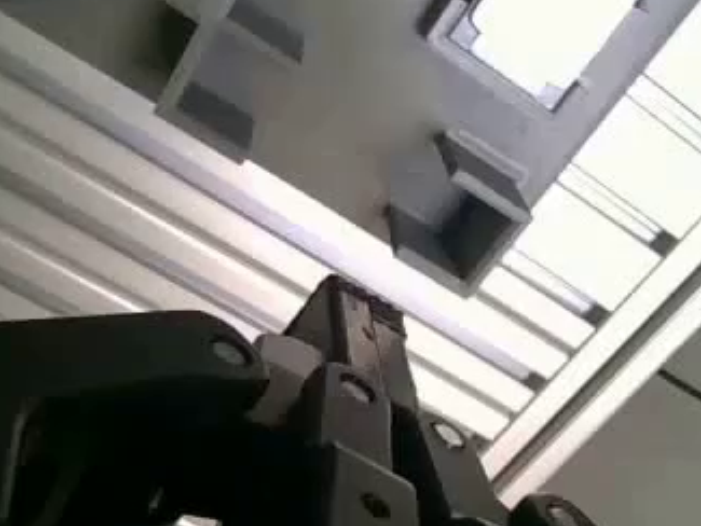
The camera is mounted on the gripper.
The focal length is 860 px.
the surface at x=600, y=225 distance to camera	0.35 m
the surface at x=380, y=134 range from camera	0.32 m
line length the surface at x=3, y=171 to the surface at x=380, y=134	0.14 m
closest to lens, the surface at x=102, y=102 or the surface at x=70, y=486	The surface at x=70, y=486
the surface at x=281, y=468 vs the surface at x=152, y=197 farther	The surface at x=152, y=197
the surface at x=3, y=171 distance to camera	0.32 m
